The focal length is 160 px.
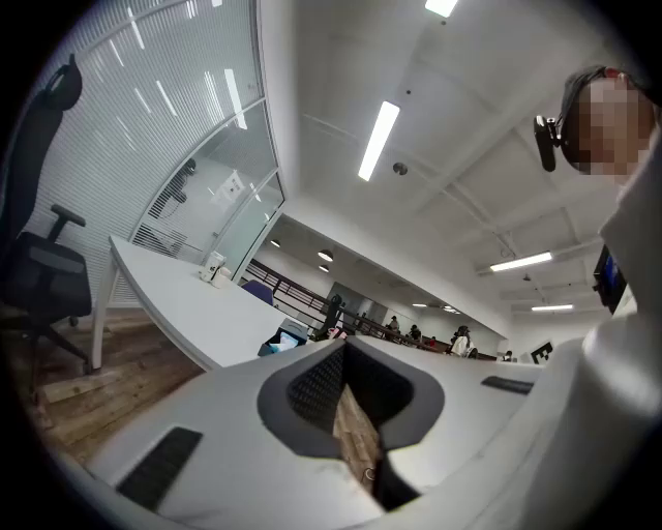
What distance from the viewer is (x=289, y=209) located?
2.759m

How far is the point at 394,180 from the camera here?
2612mm

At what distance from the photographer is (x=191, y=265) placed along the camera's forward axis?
85.3 centimetres

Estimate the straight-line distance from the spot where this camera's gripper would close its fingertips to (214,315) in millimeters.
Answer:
647

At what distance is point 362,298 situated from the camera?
4701 mm

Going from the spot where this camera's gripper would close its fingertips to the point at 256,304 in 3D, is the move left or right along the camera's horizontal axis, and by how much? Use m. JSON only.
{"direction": "left", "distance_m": 0.569}

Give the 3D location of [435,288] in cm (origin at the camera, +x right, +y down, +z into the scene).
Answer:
(219.0, 54.5, 309.1)

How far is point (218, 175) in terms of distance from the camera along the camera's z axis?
1.102 metres

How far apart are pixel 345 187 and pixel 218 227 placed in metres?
2.500

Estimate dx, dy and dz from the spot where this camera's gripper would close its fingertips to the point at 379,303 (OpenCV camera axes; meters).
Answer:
(1.330, 1.220, 4.652)

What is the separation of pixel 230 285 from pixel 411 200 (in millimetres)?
3269

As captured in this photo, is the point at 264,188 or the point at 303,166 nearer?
the point at 264,188

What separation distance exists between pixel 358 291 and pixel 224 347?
4.493m

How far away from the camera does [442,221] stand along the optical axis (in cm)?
292.7

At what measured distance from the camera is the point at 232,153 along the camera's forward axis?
1081mm

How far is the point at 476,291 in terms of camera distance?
3341 millimetres

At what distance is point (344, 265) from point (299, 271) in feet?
4.728

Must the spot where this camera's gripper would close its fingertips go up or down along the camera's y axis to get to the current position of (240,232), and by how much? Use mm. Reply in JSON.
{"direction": "up", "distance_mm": 495}

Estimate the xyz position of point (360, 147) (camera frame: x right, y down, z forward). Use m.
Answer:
(0.385, -1.901, 2.188)

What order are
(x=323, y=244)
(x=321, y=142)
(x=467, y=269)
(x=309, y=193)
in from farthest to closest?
(x=323, y=244) > (x=467, y=269) > (x=309, y=193) > (x=321, y=142)

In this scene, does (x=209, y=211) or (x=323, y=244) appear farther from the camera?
(x=323, y=244)

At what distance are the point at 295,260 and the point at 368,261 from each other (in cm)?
269.4

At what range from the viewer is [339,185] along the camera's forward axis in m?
3.058

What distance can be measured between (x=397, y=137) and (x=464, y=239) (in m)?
2.681

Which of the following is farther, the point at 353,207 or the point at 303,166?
the point at 353,207

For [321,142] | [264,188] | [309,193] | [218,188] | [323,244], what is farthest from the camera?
[323,244]

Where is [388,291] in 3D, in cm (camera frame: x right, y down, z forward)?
(164.7, 88.7, 480.4)
